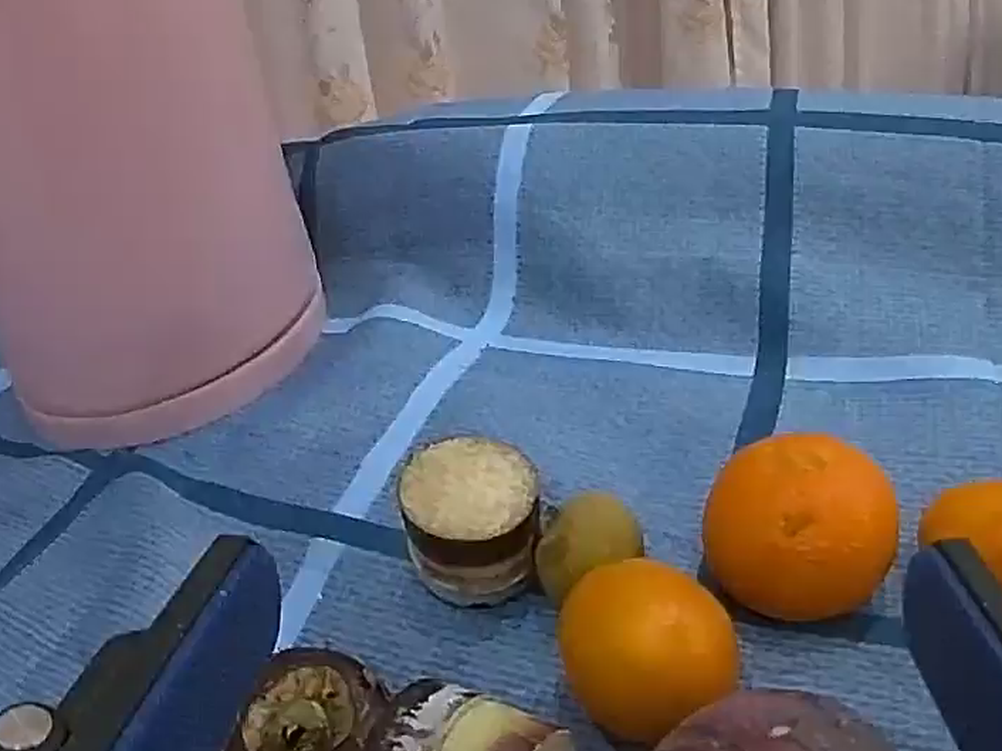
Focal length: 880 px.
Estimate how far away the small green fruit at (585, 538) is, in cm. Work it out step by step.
Actual size ≈ 2.6 cm
Edge pixels: (535, 567), (632, 512)
Size in pixels = sqrt((632 - 535)^2 + (567 - 512)^2) = 112 px
Distance = focal length * actual size / size in pixels = 880 * 2.6 / 112 = 20.4 cm
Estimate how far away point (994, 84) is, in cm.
230.6
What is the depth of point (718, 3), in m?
1.32
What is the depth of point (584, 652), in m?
0.16
